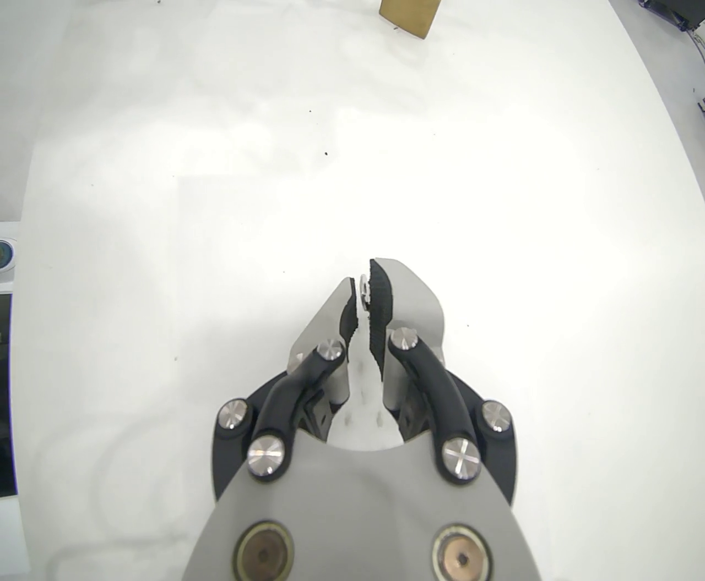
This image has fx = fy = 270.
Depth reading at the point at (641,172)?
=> 24 centimeters
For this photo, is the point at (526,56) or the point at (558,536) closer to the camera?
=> the point at (558,536)
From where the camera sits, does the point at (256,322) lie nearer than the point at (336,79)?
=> yes
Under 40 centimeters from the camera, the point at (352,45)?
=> yes
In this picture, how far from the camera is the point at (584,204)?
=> 21 centimeters
